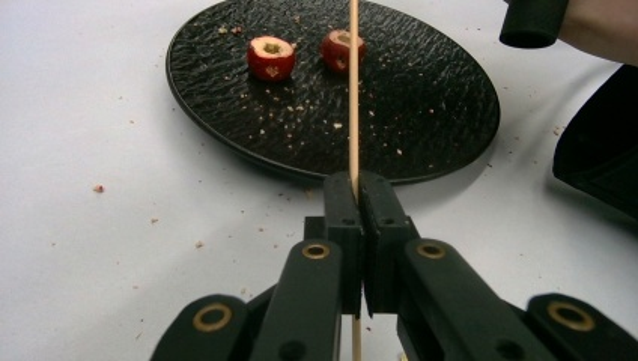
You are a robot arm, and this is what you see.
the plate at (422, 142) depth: 182 mm.
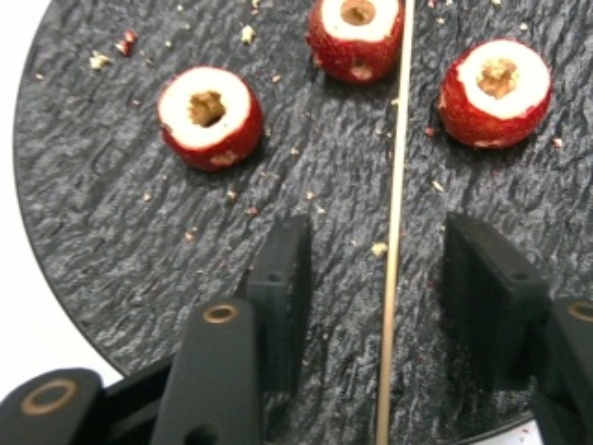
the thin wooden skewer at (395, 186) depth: 124 mm.
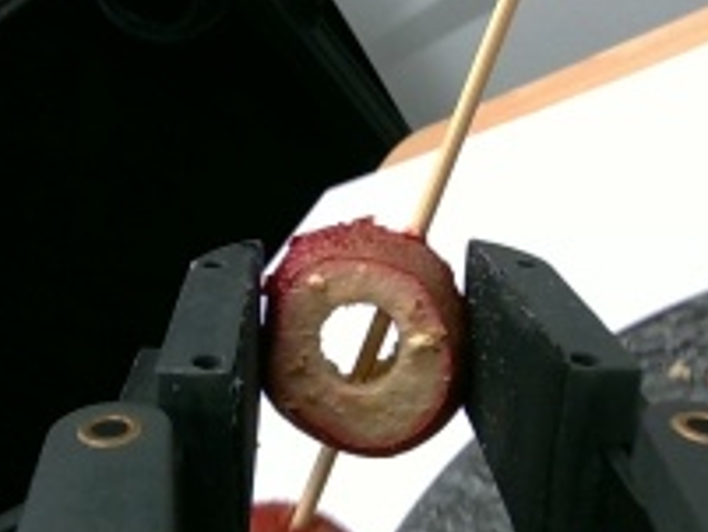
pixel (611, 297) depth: 275 mm.
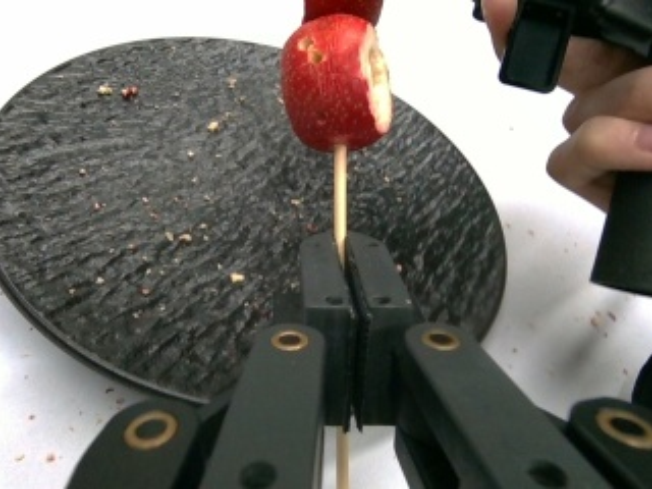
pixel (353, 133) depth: 97 mm.
